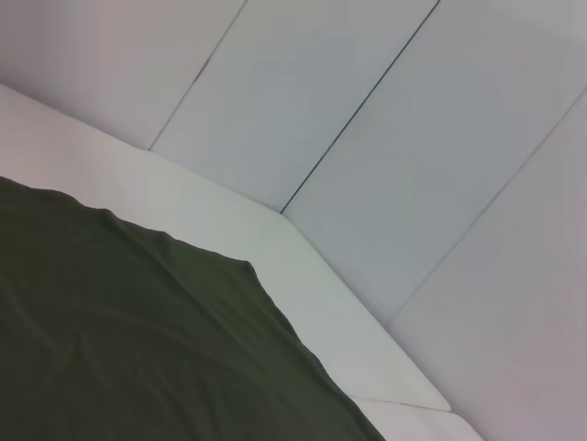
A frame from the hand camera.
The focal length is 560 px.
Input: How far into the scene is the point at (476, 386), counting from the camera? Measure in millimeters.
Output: 908 mm.
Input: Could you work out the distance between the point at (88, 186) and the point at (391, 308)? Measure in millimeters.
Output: 595 mm.
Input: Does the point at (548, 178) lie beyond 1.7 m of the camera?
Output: No.
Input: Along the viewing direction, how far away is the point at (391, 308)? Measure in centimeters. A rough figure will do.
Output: 104 cm.
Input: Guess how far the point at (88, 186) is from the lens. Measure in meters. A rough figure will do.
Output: 0.70 m.
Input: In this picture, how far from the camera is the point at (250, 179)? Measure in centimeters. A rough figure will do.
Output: 116 cm.
